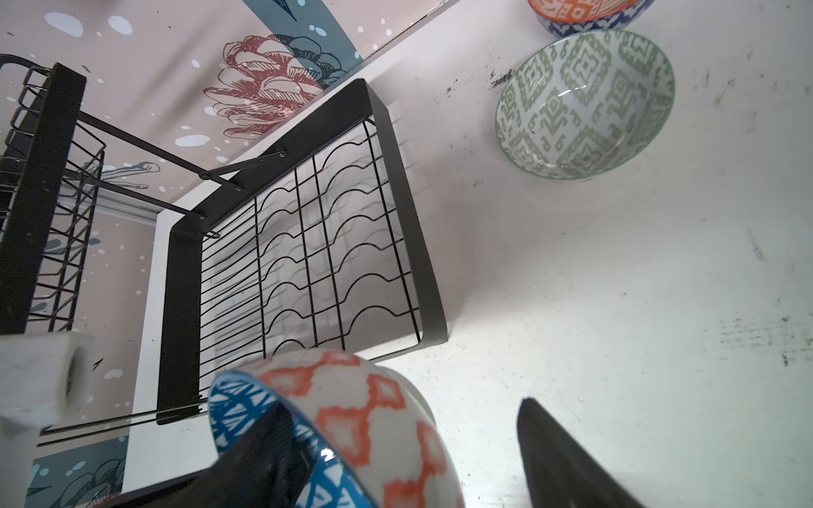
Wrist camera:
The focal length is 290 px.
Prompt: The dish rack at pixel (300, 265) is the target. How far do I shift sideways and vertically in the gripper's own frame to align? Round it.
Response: To line the gripper up with the dish rack at pixel (300, 265) in its own frame, it should move 13 centimeters left and 10 centimeters down.

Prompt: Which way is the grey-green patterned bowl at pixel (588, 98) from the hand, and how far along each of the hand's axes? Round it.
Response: For the tool tip to get to the grey-green patterned bowl at pixel (588, 98), move it 17 centimeters right, 9 centimeters up and 22 centimeters forward.

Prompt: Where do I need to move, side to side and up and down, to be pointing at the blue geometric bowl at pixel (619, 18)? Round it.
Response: To center the blue geometric bowl at pixel (619, 18) on the tool axis, the gripper moves 17 centimeters right and 14 centimeters up.

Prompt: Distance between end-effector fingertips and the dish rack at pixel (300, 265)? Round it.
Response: The gap from the gripper tips to the dish rack at pixel (300, 265) is around 31 centimeters.

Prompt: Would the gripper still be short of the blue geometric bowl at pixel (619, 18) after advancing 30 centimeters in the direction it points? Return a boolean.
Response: false

